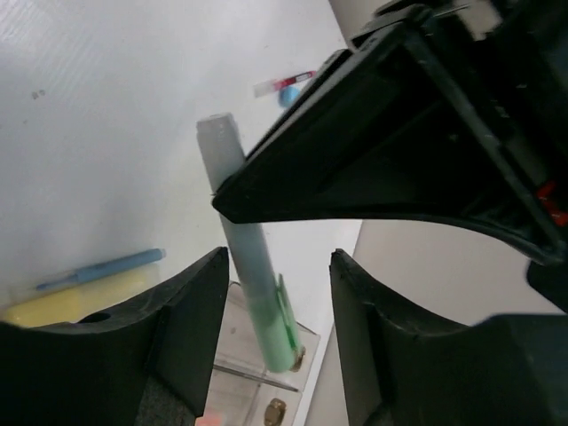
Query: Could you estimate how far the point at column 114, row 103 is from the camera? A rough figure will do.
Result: It's 28 centimeters away.
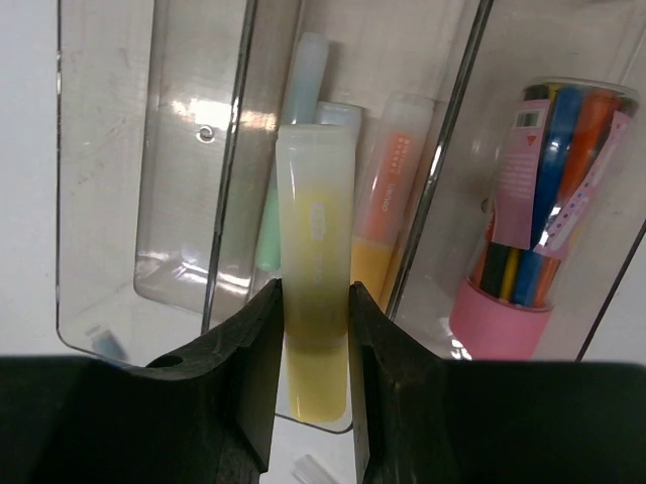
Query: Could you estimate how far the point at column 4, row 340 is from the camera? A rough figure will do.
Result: It's 28 centimeters away.
